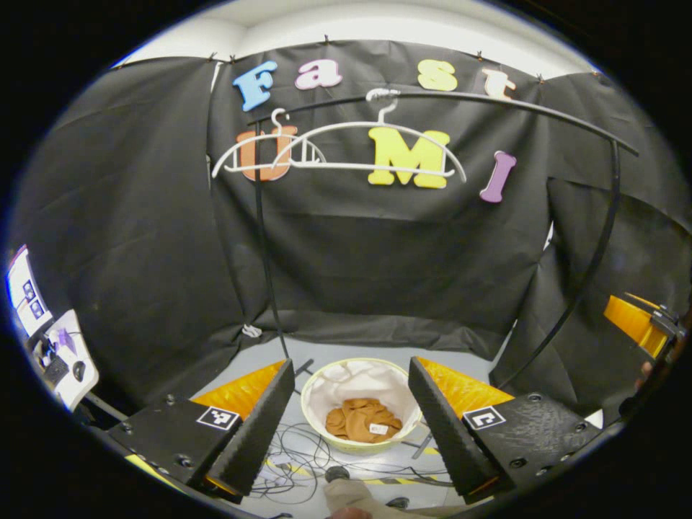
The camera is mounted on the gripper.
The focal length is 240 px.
> How much distance separates the camera from the orange-brown clothes at (362, 422)? [metres] Roughly is fine. Tell me briefly.
I'd estimate 0.65 m.
> depth from camera for the surface at (302, 174)
[metres] Roughly is fine. Tell me briefly.
The camera is 0.92 m from the surface at (302, 174).
> Camera distance of the grey floor at (327, 357)? [metres] Roughly is fine. Tell me briefly.
Its depth is about 1.28 m.
> Need the camera-distance difference: the surface at (433, 338) minus the surface at (427, 159). [metres] Roughly is fine. Tell me briefly.
Depth difference is 0.43 m.
> How far is the surface at (425, 308) from me, looking through this camera? [metres] Roughly is fine. Tell me briefly.
Somewhere near 1.18 m.
> I'd like the distance from the camera to the surface at (216, 376). [metres] Roughly is fine. Tell me briefly.
Looks like 1.09 m.
